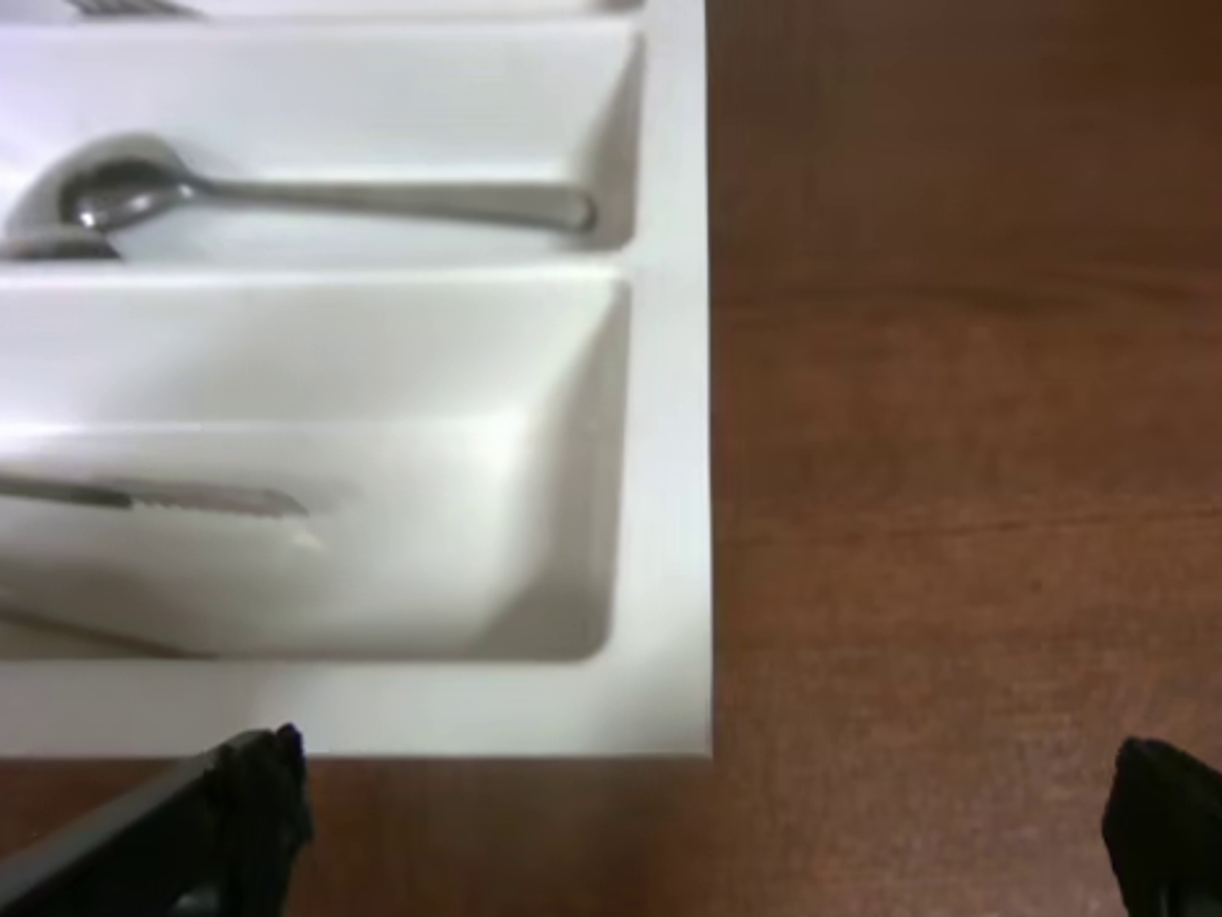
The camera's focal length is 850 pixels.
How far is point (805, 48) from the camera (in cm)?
33.0
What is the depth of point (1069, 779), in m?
0.187
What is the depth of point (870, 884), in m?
0.176
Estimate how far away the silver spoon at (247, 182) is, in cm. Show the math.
Physical size: about 16.6 cm
Endpoints: (35, 182), (547, 182)
Size in pixels = 547 - 35 = 512 px
Distance = focal length * physical size / size in pixels = 850 * 16.6 / 512 = 27.6 cm
